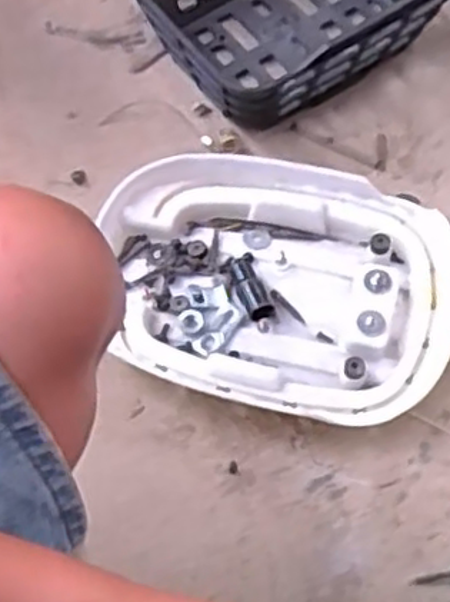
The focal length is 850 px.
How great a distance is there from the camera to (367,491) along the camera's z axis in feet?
2.602

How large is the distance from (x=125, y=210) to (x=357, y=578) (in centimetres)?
44.4

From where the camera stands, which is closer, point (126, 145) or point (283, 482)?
point (283, 482)

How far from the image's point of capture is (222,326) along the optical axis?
86.5 centimetres

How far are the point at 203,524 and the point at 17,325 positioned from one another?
17.35 inches

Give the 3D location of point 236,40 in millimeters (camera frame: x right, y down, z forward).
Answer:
(12, -316, 1095)

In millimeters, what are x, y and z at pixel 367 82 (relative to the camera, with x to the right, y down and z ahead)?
(167, -255, 1060)

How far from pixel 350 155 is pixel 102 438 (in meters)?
0.439

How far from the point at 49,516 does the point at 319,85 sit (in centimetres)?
69.5

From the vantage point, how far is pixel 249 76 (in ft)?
3.491

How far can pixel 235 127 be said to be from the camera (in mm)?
1011

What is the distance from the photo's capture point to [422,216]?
0.917 meters

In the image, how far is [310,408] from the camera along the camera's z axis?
2.649 feet

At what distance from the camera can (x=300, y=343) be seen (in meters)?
0.861

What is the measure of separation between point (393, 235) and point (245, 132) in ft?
0.712

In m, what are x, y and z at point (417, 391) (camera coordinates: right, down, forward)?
(0.183, 0.088, 0.820)

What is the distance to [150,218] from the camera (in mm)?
922

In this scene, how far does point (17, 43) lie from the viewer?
1099 millimetres

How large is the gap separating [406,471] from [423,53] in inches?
21.07

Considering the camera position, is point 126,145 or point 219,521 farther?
point 126,145
